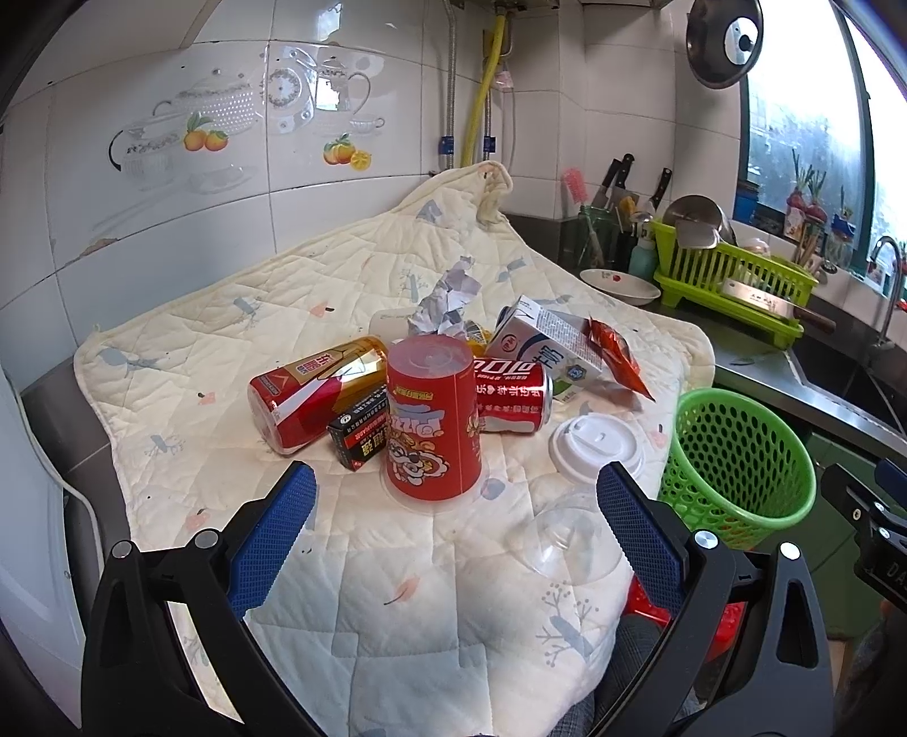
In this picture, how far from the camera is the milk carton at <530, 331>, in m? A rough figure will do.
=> about 0.32 m
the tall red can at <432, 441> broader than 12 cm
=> no
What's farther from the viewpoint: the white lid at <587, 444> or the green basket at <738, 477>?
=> the green basket
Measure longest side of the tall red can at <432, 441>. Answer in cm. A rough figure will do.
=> about 12 cm
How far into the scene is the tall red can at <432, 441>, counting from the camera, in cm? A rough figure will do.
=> about 22 cm
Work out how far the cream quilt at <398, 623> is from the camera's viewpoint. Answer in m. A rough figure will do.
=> about 0.17 m
